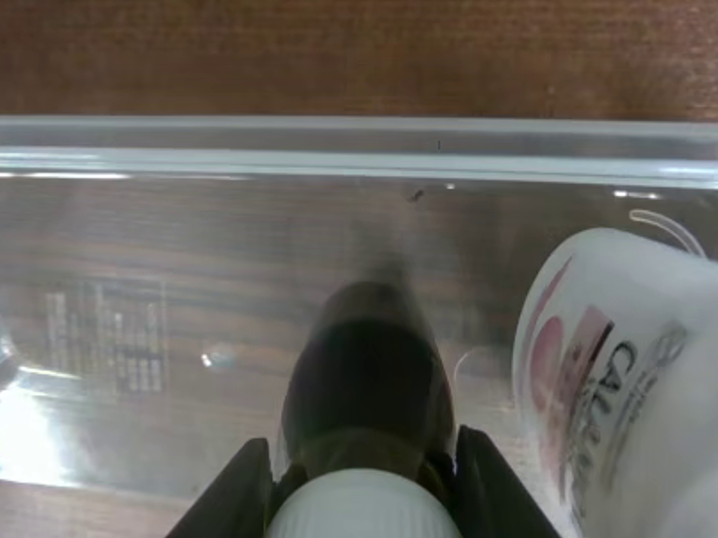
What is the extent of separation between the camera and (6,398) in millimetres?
203

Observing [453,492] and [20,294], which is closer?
[453,492]

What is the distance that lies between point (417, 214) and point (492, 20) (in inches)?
2.24

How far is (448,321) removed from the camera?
0.175 meters

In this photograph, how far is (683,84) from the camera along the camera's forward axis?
15.5cm

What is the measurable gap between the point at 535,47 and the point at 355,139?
0.055 m

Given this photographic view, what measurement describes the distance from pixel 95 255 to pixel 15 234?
3.0 centimetres

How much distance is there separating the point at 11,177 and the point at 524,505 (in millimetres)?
187

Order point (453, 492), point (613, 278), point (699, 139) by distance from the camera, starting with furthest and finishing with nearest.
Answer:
point (699, 139) → point (613, 278) → point (453, 492)

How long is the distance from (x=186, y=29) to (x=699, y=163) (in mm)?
150

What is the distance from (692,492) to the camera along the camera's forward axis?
71mm

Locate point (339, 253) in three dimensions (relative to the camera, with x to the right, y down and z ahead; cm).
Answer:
(-0.6, -0.5, 17.6)

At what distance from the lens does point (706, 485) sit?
70 millimetres

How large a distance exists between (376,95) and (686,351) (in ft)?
0.370

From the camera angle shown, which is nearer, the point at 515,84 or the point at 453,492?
the point at 453,492

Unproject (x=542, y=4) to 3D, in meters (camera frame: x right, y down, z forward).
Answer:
(0.049, -0.071, 0.155)

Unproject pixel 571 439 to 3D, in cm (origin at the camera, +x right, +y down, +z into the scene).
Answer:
(3.7, 3.0, 10.3)

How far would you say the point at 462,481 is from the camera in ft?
0.283

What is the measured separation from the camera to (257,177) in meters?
0.175

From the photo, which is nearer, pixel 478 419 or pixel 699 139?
pixel 699 139

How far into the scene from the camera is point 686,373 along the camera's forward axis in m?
0.077

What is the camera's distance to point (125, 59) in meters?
0.174

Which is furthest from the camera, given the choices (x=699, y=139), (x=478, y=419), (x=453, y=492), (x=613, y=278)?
(x=478, y=419)
